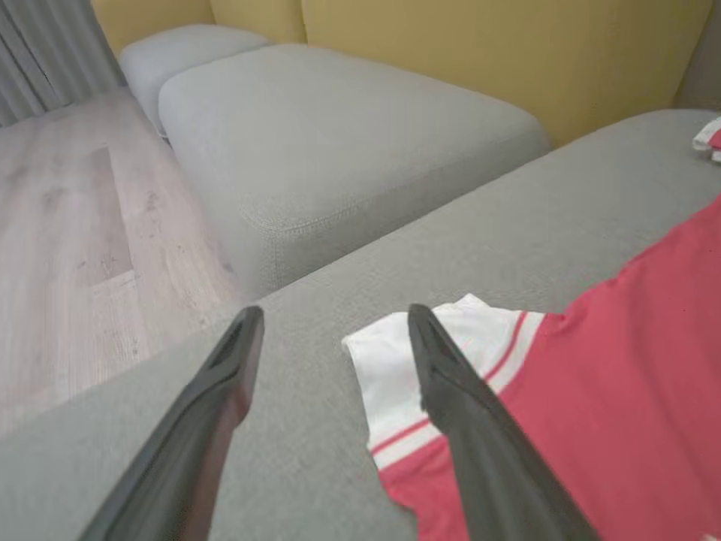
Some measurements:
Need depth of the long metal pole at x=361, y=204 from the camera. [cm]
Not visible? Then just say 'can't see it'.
can't see it
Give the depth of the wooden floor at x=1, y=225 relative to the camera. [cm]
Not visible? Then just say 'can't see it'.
127.9 centimeters
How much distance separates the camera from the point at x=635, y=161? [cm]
43.6 centimeters
